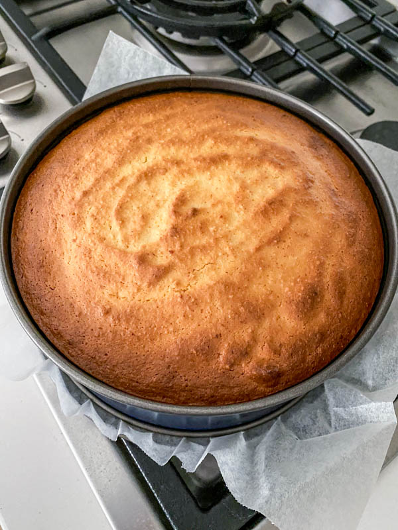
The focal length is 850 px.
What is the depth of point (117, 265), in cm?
51.8
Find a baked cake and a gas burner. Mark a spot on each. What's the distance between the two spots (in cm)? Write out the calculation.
Baked cake: pixel (197, 247), depth ≈ 52.1 cm
Gas burner: pixel (205, 50), depth ≈ 71.4 cm
Gap in the image plane ≈ 17.0 cm
Depth gap = 71.4 - 52.1 = 19.3 cm
Straight-line distance = √(gap in the image plane² + depth gap²) = √(17.0² + 19.3²) = 25.7 cm
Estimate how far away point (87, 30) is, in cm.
73.0
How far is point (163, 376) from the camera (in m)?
0.51
